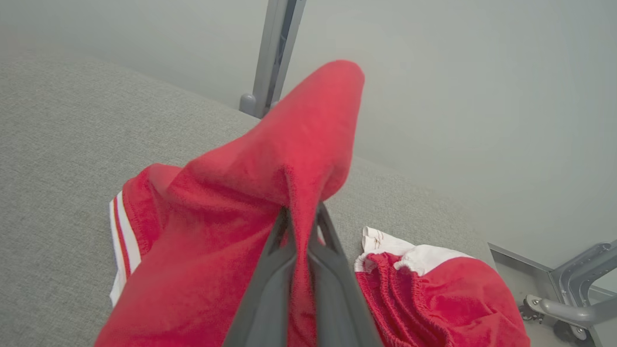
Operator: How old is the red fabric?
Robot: I can't tell its age from the photo.
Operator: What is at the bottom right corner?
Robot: A grey frame with a wheel
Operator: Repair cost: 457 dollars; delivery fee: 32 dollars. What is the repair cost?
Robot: 457 dollars
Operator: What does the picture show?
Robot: A gripper holds up part of a red garment with white trim on a grey surface, with more red and white fabric to its right.
Operator: How far is the elastic waistband near (417, 290) away from pixel (381, 162)?
Robot: Looks like 548mm.
